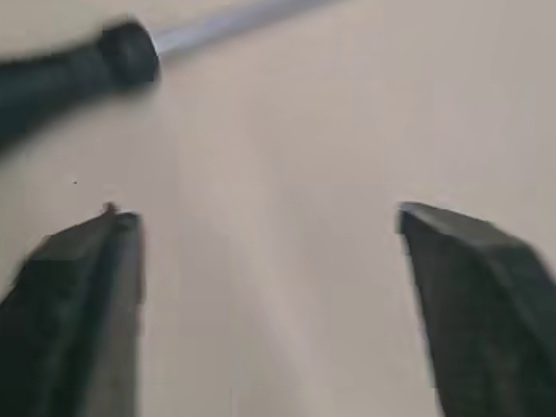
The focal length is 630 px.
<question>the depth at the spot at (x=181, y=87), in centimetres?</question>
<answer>It's about 18.8 centimetres away.</answer>
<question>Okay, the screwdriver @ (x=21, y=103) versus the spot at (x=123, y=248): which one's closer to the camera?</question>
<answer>It looks like the spot at (x=123, y=248) is nearer.</answer>
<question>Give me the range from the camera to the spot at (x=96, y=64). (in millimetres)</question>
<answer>The depth is 171 millimetres.</answer>
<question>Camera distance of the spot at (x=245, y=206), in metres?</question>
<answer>0.178 metres or so.</answer>
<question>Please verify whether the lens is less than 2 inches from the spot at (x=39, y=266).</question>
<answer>no</answer>
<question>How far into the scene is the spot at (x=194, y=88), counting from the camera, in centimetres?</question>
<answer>Depth: 18.9 centimetres.</answer>
